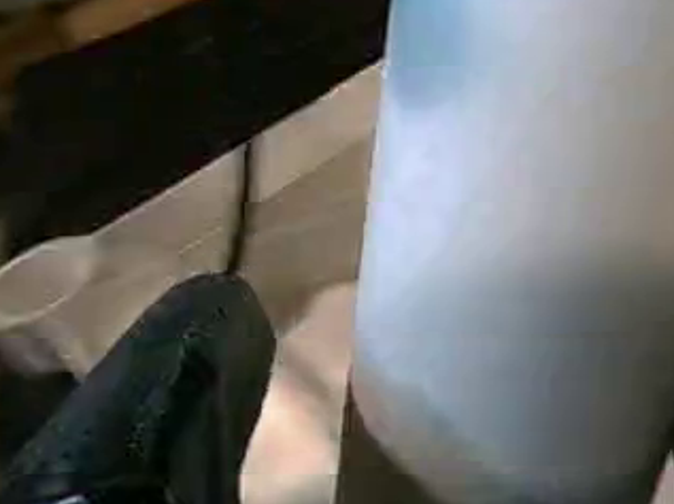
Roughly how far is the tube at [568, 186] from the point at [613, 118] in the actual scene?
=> It comes to 0.7 cm.
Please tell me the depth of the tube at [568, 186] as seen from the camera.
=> Looks like 7.0 cm.
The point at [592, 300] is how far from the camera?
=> 7.4 cm or so.
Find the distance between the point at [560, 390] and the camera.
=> I'd estimate 7.8 cm.
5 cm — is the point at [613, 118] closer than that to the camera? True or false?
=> False.
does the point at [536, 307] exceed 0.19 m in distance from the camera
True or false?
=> False.
